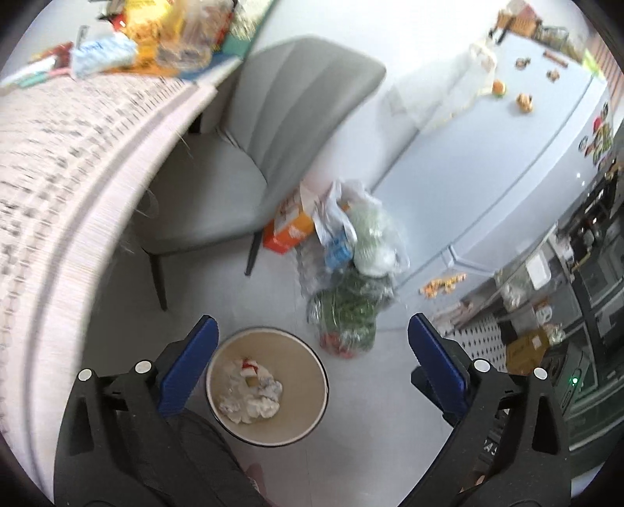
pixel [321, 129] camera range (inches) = 18
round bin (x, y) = [307, 417]
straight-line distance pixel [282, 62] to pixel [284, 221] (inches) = 25
